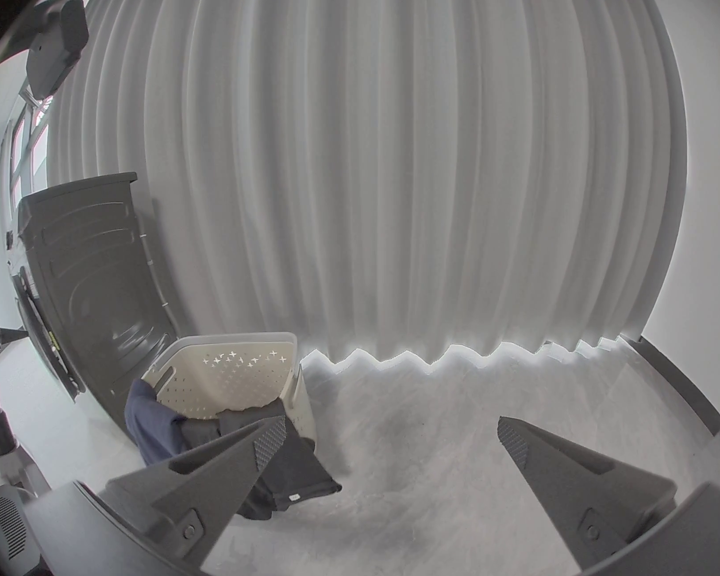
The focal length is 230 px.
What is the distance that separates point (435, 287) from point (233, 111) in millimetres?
924

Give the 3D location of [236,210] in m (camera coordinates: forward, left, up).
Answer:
(0.776, 0.449, 0.280)

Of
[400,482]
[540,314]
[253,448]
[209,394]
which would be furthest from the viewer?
[540,314]

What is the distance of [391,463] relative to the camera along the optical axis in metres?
0.531

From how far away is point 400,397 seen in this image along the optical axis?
2.473 ft

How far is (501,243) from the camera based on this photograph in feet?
2.250

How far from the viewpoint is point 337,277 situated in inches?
30.67

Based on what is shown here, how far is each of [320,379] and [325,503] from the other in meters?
0.469

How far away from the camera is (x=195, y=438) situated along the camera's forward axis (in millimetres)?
322

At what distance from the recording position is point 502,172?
0.611 metres

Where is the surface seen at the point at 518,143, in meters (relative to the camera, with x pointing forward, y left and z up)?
(0.539, -0.465, 0.452)

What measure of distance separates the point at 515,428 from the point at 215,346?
669 mm

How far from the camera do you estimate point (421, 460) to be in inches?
20.82

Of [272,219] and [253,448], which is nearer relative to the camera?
[253,448]

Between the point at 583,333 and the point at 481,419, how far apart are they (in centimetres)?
65.3

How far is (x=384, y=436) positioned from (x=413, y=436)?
3.58 inches

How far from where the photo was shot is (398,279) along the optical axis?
30.02 inches

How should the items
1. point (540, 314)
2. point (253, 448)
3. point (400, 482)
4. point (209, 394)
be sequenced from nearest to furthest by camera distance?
point (253, 448) → point (400, 482) → point (209, 394) → point (540, 314)

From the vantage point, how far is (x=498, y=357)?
2.875ft

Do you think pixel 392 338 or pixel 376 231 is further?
pixel 392 338

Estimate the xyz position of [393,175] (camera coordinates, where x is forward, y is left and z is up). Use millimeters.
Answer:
(628, -91, 327)

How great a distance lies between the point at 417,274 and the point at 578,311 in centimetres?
74.3

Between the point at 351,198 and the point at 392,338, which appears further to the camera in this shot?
the point at 392,338
